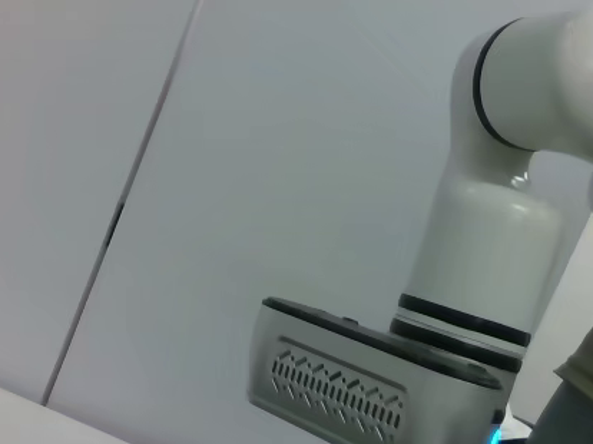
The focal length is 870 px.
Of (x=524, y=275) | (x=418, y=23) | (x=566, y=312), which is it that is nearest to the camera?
(x=524, y=275)

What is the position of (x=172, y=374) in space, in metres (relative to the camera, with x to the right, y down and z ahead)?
(-0.113, 0.140, 0.788)

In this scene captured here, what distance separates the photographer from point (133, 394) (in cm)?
79.0

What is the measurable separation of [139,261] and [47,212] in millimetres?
95

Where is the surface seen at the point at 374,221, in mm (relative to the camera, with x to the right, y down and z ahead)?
(68, 0, 774)

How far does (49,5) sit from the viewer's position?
773 mm

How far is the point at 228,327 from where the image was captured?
0.785 metres

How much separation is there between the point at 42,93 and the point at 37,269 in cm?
15.9

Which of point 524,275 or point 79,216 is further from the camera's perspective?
point 79,216

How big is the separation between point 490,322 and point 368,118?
0.380 m

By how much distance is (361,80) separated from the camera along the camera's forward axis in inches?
30.17

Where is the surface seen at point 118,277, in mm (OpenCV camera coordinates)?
(-162, 50, 785)

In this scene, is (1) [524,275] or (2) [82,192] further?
(2) [82,192]

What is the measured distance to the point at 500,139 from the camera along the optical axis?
1.409 feet

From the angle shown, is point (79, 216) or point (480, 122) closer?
point (480, 122)

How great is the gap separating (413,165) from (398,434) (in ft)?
1.348

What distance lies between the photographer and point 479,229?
42.3 centimetres

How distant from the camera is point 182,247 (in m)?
0.782

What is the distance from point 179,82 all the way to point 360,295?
24.7cm

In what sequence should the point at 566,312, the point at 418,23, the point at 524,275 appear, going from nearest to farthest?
the point at 524,275 < the point at 418,23 < the point at 566,312

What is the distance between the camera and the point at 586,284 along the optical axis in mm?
1858

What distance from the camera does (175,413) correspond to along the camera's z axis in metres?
0.789

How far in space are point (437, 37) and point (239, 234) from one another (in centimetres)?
23.8
